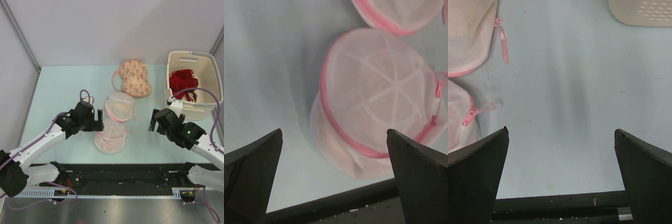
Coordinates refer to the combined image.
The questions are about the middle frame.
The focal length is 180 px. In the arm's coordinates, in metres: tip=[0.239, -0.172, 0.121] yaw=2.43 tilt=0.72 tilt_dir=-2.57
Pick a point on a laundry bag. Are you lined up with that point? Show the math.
Laundry bag: pixel (381, 98)
Going straight down, the gripper lands at: (320, 117)
Gap right in the image ≈ 0.061 m
Gap up in the image ≈ 0.024 m
Image right, in the arm's axes = (cos(yaw), sin(yaw)) = (cos(2.43), sin(2.43)) = (-0.757, 0.653)
Image up, in the arm's axes = (-sin(yaw), cos(yaw)) = (-0.653, -0.757)
Move = gap right × image right + gap up × image up = 0.061 × (-0.757, 0.653) + 0.024 × (-0.653, -0.757) = (-0.062, 0.022) m
Target = tip + move = (0.239, -0.172) + (-0.062, 0.022) = (0.177, -0.150) m
Length of the move = √((-0.062)² + 0.022²) = 0.066 m
Lined up (within 0.02 m)? 0.066 ≥ 0.02, so no
